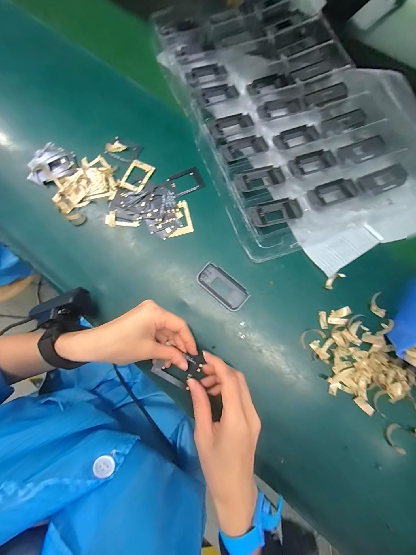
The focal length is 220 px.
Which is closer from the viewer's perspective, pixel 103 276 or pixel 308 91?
pixel 103 276

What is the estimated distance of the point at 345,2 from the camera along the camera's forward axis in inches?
17.54

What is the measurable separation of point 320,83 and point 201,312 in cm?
44.7

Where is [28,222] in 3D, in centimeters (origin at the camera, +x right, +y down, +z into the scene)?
(-28.7, -8.7, 34.9)

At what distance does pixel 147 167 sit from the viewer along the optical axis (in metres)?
0.357

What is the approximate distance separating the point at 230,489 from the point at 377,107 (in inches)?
22.73

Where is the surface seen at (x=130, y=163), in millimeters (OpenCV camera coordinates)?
(-130, -189, 363)

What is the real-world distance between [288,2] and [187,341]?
0.638 metres

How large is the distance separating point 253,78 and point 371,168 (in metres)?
0.257

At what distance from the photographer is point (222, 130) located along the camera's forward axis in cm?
35.6

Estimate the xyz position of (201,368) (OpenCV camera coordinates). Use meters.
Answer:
(-0.009, 0.113, 0.273)

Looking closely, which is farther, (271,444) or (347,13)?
(347,13)

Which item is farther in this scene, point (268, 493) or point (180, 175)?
point (180, 175)

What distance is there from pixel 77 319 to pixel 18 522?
0.180m

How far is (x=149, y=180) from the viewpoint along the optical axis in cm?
35.3

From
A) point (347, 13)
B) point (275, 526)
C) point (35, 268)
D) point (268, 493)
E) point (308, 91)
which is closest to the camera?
point (275, 526)

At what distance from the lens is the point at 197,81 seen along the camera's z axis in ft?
1.233

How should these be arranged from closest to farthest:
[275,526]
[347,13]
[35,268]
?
[275,526] < [35,268] < [347,13]

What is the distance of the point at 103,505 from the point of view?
193 mm

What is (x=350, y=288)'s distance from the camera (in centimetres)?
30.8

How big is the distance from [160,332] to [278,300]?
17.0 cm

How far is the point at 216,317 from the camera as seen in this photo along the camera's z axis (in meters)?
0.310

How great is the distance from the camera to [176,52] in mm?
398
